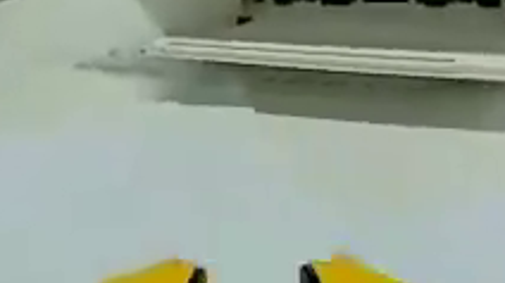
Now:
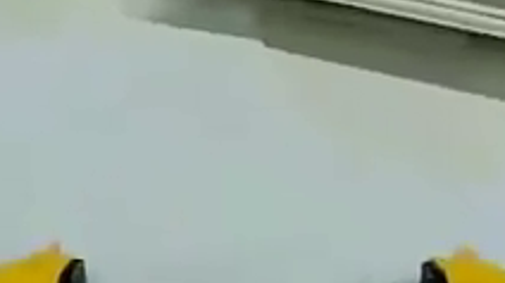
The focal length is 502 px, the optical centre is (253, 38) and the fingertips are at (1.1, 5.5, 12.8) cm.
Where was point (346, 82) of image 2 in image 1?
[325, 134]
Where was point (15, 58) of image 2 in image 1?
[42, 144]
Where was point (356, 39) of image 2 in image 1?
[333, 95]
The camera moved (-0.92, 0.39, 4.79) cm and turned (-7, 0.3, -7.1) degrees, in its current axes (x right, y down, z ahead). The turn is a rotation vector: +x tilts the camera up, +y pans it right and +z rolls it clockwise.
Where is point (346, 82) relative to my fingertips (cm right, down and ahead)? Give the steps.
Match in image 1: (325, 134)
Lens distortion: small
With the camera's turn undone = (325, 134) rotated by (7, -0.3, 7.1) degrees = (313, 79)
Shift in x = 313 - 346 = -33 px
Pixels from centre = 313 - 253 = 60 px
Depth = (focal length × move right - pixels from centre × move ahead) / shift = (502 × (-0.92) - 60 × 4.79) / (-33) = (-461.84 - 287.4) / (-33) = -749.24 / (-33) = 22.7 cm
Right of the camera = (x - centre x) × depth / focal length = (346 - 253) × 22.7 / 502 = 4.2 cm
Down from the camera = (y - centre y) × depth / focal length = (82 - 38) × 22.7 / 502 = 2.0 cm
Offset = (right, down, depth) - fingertips = (4.2, 2.0, 22.7) - (1.1, 5.5, 12.8) = (3.1, -3.5, 9.9) cm
If I closed now, would that point be between the fingertips? no
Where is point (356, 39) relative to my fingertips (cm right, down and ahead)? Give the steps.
Match in image 1: (333, 95)
Lens distortion: small
With the camera's turn undone = (333, 95) rotated by (7, -0.3, 7.1) degrees = (326, 43)
Shift in x = 326 - 356 = -30 px
Pixels from centre = 326 - 253 = 73 px
Depth = (focal length × move right - pixels from centre × move ahead) / shift = (502 × (-0.92) - 73 × 4.79) / (-30) = (-461.84 - 349.67) / (-30) = -811.51 / (-30) = 27.1 cm
Right of the camera = (x - centre x) × depth / focal length = (356 - 253) × 27.1 / 502 = 5.6 cm
Down from the camera = (y - centre y) × depth / focal length = (39 - 38) × 27.1 / 502 = 0.1 cm
Offset = (right, down, depth) - fingertips = (5.6, 0.1, 27.1) - (1.1, 5.5, 12.8) = (4.5, -5.4, 14.3) cm
If I closed now, would that point be between the fingertips? no
